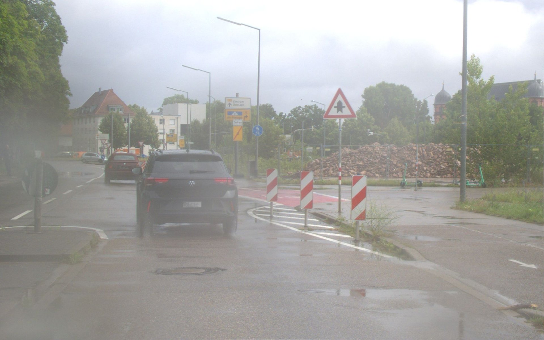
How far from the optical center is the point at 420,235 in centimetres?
1620

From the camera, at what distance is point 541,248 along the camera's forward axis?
14043 millimetres

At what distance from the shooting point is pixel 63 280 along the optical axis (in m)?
11.3

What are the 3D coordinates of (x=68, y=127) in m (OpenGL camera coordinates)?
(-16.32, 3.13, -78.51)

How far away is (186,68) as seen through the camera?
59430 mm

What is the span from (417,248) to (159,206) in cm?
470

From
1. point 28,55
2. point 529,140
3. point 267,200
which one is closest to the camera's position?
point 267,200

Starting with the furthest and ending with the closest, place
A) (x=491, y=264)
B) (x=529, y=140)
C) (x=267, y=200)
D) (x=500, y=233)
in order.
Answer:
(x=529, y=140) > (x=267, y=200) > (x=500, y=233) > (x=491, y=264)

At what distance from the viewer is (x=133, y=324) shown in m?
8.46

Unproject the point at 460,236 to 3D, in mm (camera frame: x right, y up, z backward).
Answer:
(3165, -1149, -16124)

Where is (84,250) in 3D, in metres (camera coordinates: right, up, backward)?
(-2.57, -1.16, -13.43)

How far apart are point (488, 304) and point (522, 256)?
3887 millimetres

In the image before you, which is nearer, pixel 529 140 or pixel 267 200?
pixel 267 200

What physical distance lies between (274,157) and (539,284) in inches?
363

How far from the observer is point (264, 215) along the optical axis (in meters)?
22.6

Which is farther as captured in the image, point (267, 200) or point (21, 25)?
point (21, 25)

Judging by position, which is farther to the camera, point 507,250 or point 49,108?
point 49,108

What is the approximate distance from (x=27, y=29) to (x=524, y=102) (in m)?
24.1

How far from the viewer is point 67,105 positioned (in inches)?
2575

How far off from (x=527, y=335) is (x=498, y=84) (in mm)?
41509

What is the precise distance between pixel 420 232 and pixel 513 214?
522cm

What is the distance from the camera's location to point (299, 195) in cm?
1944

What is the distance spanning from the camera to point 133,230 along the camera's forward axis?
1652 centimetres
